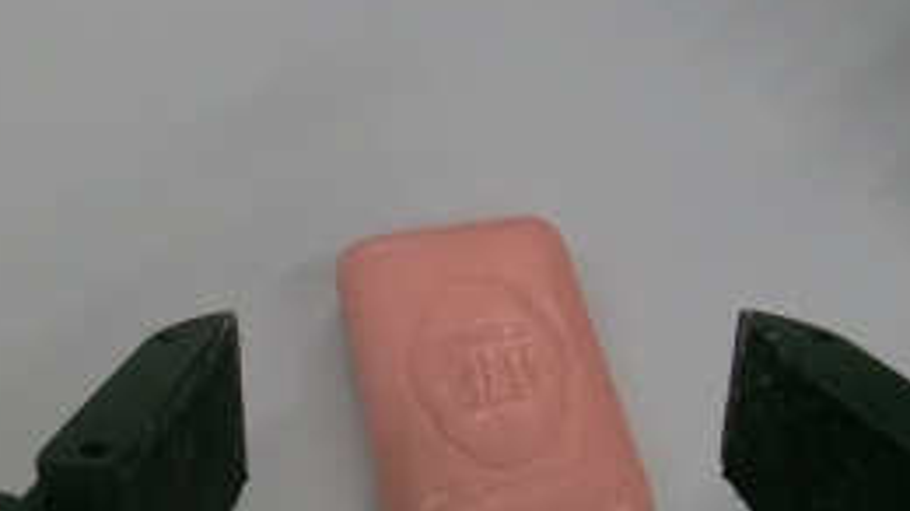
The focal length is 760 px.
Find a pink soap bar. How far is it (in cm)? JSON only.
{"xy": [516, 498], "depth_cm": 14.3}
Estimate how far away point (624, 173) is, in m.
0.213
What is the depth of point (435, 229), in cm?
17.3
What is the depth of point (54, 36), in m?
0.228
